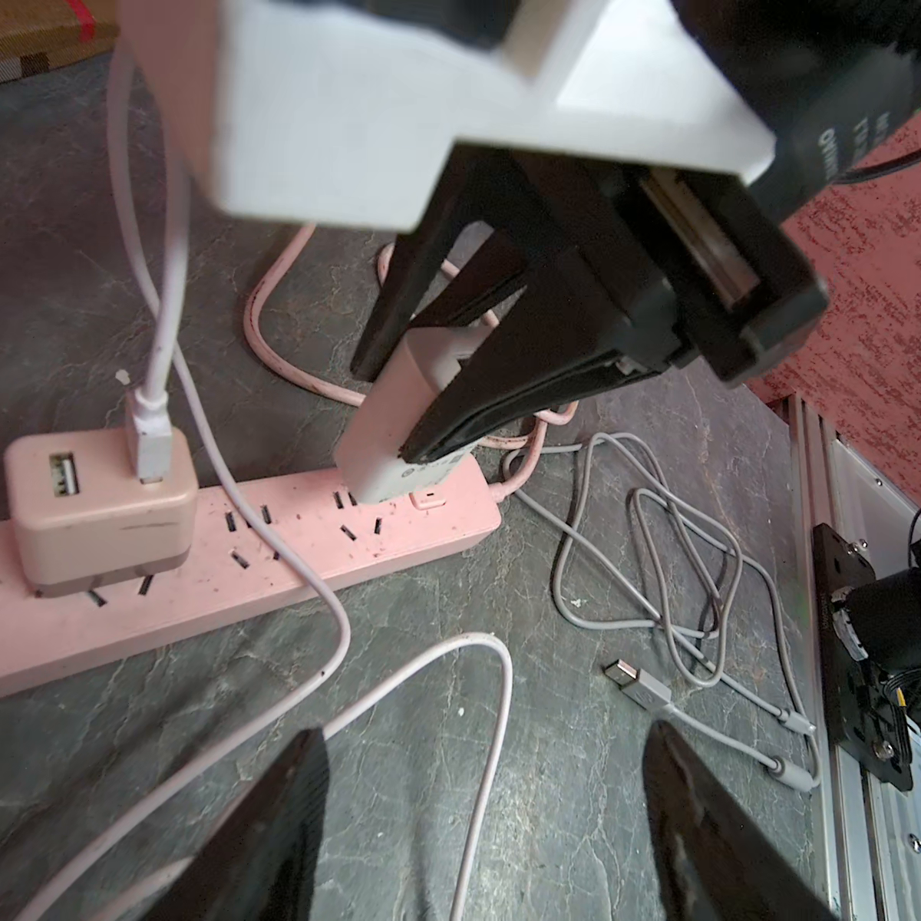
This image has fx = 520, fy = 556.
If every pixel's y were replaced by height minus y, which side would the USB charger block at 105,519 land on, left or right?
Left
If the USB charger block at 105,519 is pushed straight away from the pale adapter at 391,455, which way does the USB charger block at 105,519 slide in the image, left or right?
Left
